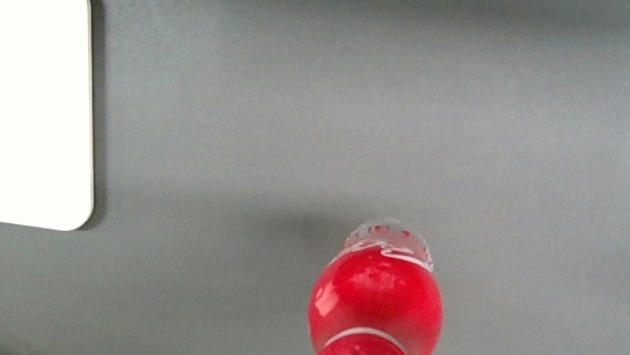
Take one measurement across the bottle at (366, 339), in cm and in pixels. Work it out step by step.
True size ≈ 4.4 cm
Edges: (312, 335), (435, 345)
Size in the image = sqrt((435 - 312)^2 + (345 - 335)^2) = 123 px
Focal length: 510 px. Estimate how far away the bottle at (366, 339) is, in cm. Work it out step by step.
Distance from the camera = focal length * true size / size in the image = 510 * 4.4 / 123 = 18.2 cm
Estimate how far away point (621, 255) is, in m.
0.534
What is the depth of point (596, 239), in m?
0.531
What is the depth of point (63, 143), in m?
0.527
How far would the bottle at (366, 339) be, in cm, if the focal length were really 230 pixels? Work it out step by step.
Distance from the camera = focal length * true size / size in the image = 230 * 4.4 / 123 = 8.2 cm
